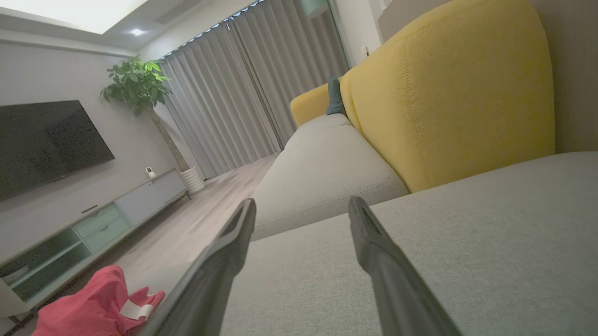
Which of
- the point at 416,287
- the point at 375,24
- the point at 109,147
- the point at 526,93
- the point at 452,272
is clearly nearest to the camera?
the point at 416,287

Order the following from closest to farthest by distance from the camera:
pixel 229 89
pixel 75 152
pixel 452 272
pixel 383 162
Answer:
pixel 452 272
pixel 383 162
pixel 75 152
pixel 229 89

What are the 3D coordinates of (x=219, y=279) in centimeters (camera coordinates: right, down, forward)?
(-2.5, 2.9, 7.2)

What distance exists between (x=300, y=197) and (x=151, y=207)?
2465mm

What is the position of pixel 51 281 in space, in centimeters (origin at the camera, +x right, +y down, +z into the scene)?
(-183.9, 70.2, 161.4)

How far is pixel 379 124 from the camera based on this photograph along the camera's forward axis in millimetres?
775

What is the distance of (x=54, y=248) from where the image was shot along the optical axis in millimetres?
1692

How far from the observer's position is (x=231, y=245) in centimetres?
8.2

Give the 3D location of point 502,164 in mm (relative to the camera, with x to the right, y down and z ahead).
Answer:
(448, -49, 494)

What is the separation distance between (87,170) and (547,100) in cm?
333.3

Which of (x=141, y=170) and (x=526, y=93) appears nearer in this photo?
(x=526, y=93)

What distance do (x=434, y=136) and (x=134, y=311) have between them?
0.67 metres

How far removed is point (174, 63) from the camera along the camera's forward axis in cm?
358.4

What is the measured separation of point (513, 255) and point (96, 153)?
3271 mm

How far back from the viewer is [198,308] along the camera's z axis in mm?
62

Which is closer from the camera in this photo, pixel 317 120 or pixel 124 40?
pixel 317 120

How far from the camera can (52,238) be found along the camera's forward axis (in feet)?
5.58

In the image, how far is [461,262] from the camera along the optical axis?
0.25 metres

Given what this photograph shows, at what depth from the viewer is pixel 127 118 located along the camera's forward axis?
3024mm

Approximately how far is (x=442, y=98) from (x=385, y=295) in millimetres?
519

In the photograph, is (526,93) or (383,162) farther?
(383,162)

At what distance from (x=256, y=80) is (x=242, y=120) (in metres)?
0.66

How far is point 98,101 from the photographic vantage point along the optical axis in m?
2.71
